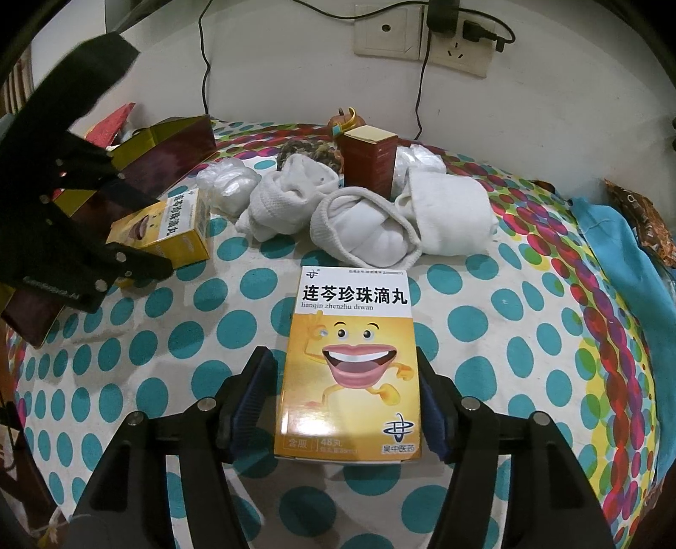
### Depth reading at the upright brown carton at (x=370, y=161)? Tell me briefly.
Roughly 16.6 cm from the viewpoint.

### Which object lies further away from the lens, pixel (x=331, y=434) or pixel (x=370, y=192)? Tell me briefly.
Farther: pixel (x=370, y=192)

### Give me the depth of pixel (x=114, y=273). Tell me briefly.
Somewhere near 10.6 cm.

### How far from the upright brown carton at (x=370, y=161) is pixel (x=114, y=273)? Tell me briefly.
Estimated: 17.4 cm.

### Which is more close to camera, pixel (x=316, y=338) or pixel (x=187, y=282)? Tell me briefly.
Pretty sure it's pixel (x=316, y=338).

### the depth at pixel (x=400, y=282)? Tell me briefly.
Roughly 11.8 cm from the viewpoint.

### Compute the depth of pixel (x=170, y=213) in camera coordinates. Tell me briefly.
That's 15.2 cm.

